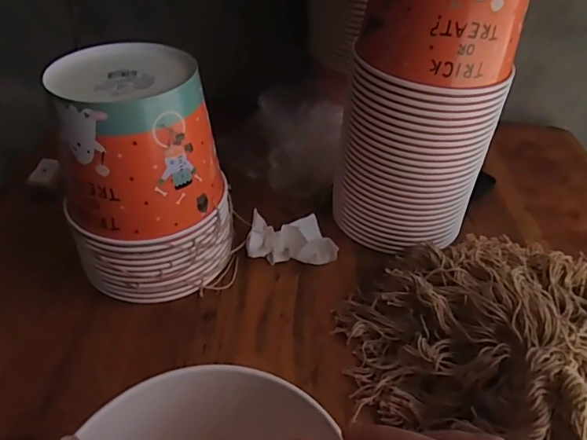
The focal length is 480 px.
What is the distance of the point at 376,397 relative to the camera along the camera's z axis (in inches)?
16.52

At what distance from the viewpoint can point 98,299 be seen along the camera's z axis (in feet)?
1.634

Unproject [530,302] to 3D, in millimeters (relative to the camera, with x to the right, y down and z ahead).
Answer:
(204, 71, 413)

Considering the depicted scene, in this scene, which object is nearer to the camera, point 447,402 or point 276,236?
point 447,402

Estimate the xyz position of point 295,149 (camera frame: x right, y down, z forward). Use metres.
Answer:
(0.002, -0.089, 0.612)

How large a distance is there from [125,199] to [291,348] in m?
0.207

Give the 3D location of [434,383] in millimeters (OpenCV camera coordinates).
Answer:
(124, 143, 421)

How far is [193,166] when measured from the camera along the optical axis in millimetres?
438

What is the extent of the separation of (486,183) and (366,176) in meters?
0.209

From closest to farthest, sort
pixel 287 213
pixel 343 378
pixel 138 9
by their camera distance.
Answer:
pixel 343 378, pixel 287 213, pixel 138 9

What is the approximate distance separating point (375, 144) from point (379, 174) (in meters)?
0.035

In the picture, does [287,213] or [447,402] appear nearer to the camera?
[447,402]

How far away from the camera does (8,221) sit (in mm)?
566

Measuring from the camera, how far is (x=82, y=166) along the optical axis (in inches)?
16.18

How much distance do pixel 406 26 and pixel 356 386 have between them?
0.323 m

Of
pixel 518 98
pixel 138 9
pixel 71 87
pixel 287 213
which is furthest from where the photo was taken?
pixel 518 98

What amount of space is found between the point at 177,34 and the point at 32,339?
1.706 feet

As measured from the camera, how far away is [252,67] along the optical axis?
2.695 ft

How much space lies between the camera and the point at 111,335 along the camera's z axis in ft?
1.534

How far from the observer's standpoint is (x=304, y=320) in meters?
0.489

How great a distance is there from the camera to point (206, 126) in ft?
1.456

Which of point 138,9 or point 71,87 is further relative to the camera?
point 138,9

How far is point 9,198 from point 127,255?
0.806ft
